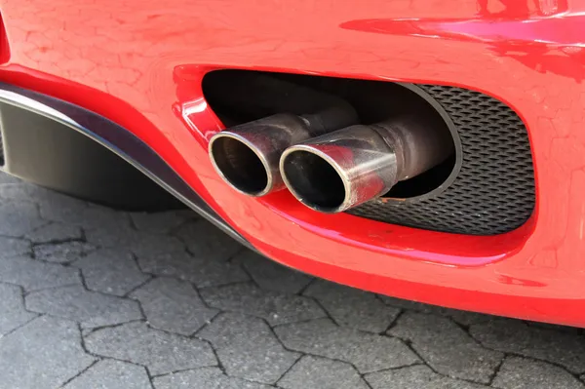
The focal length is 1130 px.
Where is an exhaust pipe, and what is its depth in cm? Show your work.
Pixel: (362, 161)
Edges: (286, 182), (449, 137)
Size in pixels = √((449 - 286)² + (182 - 137)²) = 169 px
Actual size ≈ 19.3 cm
Distance = focal length · actual size / size in pixels = 1130 · 19.3 / 169 = 129.0 cm
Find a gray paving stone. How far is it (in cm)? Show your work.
Pixel: (346, 345)
Edges: (274, 330), (418, 360)
Size in pixels = √((418 - 274)² + (360 - 330)²) = 147 px
Actual size ≈ 20.9 cm
Distance = focal length · actual size / size in pixels = 1130 · 20.9 / 147 = 160.7 cm
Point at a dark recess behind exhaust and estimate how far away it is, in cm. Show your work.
Pixel: (448, 184)
Edges: (209, 73), (533, 193)
Size in pixels = √((533 - 209)² + (193 - 73)²) = 346 px
Actual size ≈ 40.9 cm
Distance = focal length · actual size / size in pixels = 1130 · 40.9 / 346 = 133.6 cm
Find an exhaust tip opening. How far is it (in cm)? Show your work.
Pixel: (313, 180)
Edges: (285, 155), (340, 206)
Size in pixels = √((340 - 285)² + (206 - 155)²) = 75 px
Actual size ≈ 8.6 cm
Distance = focal length · actual size / size in pixels = 1130 · 8.6 / 75 = 129.6 cm
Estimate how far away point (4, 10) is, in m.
1.512
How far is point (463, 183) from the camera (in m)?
1.340
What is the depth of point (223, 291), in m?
1.775
